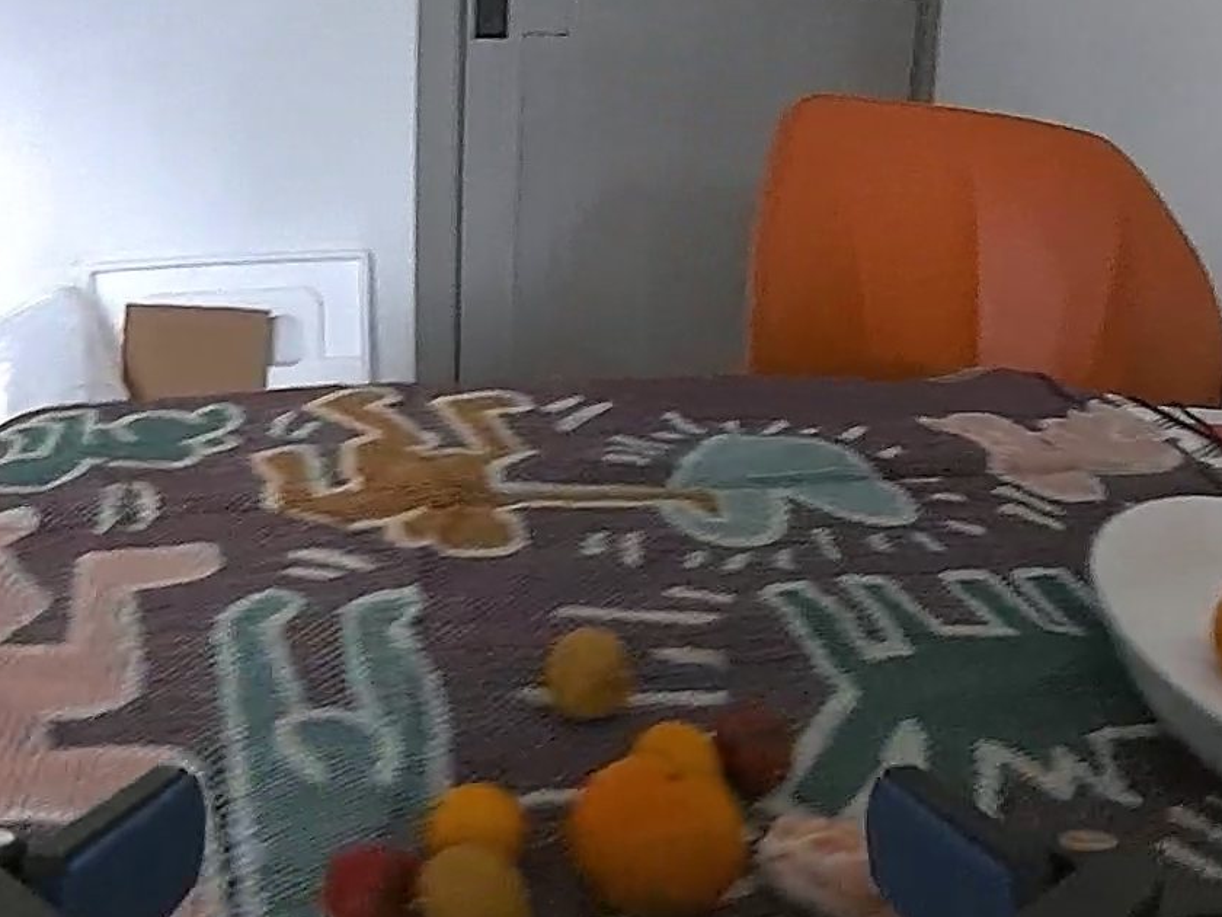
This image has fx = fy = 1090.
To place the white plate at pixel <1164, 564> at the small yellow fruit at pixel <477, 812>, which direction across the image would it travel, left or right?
Left.
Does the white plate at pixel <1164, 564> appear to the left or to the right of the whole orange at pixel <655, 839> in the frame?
Right.
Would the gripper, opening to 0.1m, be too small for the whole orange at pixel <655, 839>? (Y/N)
N.
